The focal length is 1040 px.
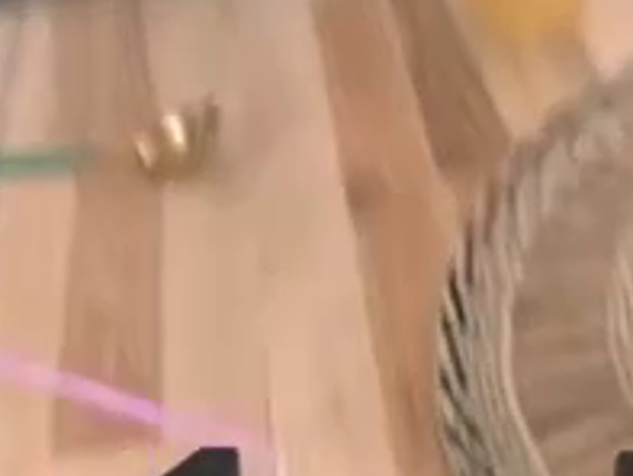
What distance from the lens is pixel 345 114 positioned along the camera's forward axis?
522 millimetres

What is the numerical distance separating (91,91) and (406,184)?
0.670 feet

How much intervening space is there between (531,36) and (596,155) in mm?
101

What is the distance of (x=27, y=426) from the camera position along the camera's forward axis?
418mm

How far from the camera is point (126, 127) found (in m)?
0.553

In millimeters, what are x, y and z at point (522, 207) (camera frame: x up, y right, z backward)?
(12, 87, -443)

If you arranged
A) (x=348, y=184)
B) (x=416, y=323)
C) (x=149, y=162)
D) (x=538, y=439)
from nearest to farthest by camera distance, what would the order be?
1. (x=538, y=439)
2. (x=416, y=323)
3. (x=348, y=184)
4. (x=149, y=162)

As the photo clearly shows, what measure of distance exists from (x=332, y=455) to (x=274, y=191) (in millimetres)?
153

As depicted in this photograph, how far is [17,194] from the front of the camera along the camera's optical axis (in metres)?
0.531

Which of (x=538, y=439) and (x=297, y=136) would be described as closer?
(x=538, y=439)

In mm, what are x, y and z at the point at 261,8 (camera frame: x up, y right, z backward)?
(130, -31, -608)

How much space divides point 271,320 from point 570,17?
0.746ft

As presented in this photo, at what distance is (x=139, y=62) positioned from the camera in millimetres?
595

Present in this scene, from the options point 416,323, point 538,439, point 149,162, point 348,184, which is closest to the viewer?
point 538,439

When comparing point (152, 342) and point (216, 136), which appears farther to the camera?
point (216, 136)

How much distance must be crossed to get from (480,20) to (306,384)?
238mm

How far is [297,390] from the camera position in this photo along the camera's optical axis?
0.401 meters

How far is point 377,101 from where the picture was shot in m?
0.523

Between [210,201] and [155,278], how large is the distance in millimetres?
52

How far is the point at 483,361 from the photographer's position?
0.388 meters

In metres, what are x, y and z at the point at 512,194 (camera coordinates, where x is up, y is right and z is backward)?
(0.018, 0.084, -0.451)

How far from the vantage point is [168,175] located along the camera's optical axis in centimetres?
51.7
